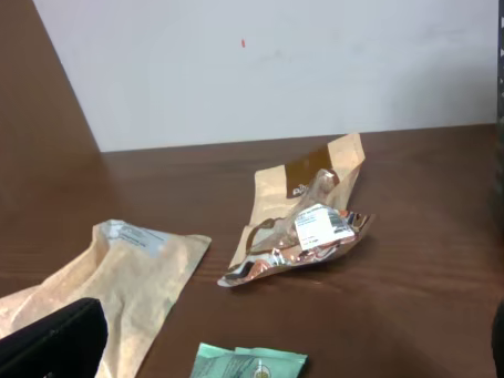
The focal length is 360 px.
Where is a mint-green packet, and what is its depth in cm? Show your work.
Position in the image: (245, 369)
Edges: (194, 367), (301, 367)
Apparent span = 301 - 194 = 107 px
True span ≈ 7.5 cm
Distance from the camera = focal length * true span / apparent span = 360 * 7.5 / 107 = 25.2 cm
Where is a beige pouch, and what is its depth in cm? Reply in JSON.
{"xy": [132, 271], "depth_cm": 34.8}
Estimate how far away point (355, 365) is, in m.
0.263
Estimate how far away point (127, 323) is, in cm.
31.8
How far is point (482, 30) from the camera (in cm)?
50.2
